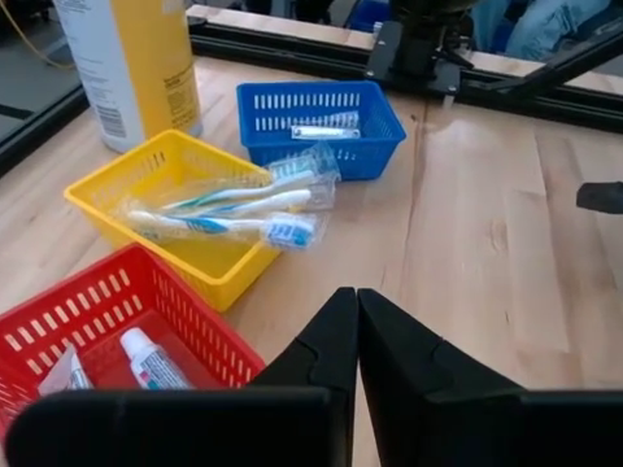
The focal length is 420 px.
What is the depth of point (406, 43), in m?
0.52
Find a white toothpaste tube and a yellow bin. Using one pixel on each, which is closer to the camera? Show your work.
White toothpaste tube: at (156, 371), depth ≈ 25.3 cm
Yellow bin: at (116, 182), depth ≈ 33.9 cm
Comparison: 25.3 < 33.9
Closer to the camera: white toothpaste tube
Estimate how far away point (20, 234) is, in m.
0.35
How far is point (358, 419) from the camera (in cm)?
26.5
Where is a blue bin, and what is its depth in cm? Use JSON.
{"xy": [278, 104], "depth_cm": 45.3}
